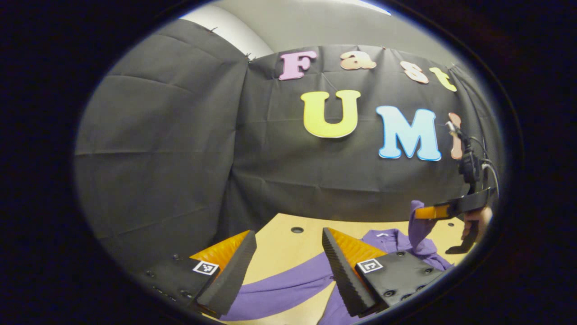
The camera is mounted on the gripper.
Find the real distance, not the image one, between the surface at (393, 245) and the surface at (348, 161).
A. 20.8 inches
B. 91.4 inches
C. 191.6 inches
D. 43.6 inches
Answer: A
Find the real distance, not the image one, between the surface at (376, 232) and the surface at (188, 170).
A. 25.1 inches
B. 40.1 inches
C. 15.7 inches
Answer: B
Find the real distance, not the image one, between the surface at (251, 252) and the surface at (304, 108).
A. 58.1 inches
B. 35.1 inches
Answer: B
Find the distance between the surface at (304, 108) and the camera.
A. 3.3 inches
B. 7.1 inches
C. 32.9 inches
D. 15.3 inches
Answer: C
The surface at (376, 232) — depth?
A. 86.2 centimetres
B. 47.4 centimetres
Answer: B
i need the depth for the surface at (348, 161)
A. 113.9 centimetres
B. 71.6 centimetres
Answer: B
